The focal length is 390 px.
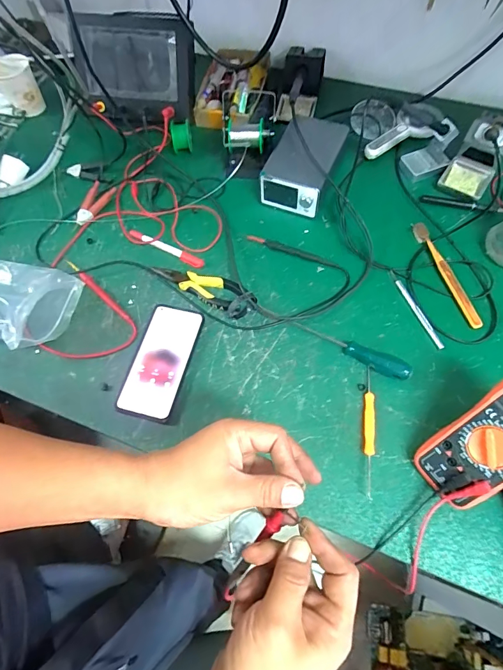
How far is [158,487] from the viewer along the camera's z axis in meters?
0.274

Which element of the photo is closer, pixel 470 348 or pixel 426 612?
pixel 470 348

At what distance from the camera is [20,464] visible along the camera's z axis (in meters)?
0.262

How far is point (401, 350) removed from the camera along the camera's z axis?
536 millimetres

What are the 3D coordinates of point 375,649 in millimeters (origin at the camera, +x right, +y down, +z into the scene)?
(276, 700, 860)

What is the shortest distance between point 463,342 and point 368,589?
2.247 feet

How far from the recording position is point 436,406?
50.0cm

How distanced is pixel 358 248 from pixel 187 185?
1.071 ft

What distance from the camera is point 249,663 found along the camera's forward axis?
0.774 feet

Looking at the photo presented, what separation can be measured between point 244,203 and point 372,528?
1.710 feet

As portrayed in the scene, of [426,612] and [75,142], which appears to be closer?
[75,142]

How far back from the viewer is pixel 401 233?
0.634 metres

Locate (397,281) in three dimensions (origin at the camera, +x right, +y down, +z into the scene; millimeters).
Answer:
(221, -81, 584)

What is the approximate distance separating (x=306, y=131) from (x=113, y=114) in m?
0.353

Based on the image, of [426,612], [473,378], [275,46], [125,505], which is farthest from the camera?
[426,612]

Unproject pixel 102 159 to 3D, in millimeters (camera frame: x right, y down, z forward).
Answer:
(-270, -318, 702)

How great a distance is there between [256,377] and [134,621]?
32.6 cm

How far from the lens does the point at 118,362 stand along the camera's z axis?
54.0 centimetres

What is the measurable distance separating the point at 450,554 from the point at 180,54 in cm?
83.3

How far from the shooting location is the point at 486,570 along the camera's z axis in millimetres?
419

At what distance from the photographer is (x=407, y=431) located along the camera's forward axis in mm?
490

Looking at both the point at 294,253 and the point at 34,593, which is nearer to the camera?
the point at 34,593

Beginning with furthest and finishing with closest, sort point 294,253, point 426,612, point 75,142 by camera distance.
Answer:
point 426,612 → point 75,142 → point 294,253
